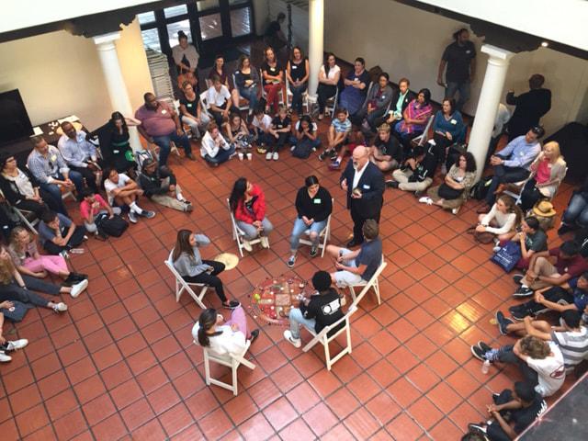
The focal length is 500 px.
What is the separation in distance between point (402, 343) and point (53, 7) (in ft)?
20.4

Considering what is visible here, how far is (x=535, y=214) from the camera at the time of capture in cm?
692

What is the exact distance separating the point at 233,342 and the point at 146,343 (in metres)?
1.58

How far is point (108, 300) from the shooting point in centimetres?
686

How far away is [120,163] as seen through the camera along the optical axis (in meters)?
8.58

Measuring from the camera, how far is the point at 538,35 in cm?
607

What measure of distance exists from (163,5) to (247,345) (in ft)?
17.6

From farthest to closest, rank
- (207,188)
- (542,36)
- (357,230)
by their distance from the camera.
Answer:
1. (207,188)
2. (357,230)
3. (542,36)

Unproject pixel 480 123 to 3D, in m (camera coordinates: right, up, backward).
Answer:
(2.89, 1.50, -7.77)

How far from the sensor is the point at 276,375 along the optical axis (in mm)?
5867

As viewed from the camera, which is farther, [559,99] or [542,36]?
[559,99]

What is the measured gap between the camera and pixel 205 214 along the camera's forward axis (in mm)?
8266

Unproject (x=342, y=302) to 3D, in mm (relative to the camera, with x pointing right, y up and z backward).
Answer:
(538, -917, -5609)

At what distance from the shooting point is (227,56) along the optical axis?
1326 cm

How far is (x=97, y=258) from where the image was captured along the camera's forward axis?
24.7 ft

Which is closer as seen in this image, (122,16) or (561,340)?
(561,340)

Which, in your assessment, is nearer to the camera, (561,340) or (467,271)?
(561,340)

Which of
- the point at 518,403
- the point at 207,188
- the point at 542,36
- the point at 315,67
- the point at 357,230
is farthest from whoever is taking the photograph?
the point at 315,67

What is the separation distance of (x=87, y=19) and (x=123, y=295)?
3.94m

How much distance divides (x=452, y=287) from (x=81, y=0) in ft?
20.9

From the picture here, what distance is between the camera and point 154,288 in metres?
7.00

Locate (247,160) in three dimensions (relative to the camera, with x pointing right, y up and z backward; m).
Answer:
(-0.88, 1.14, -9.53)

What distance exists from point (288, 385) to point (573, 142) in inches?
266
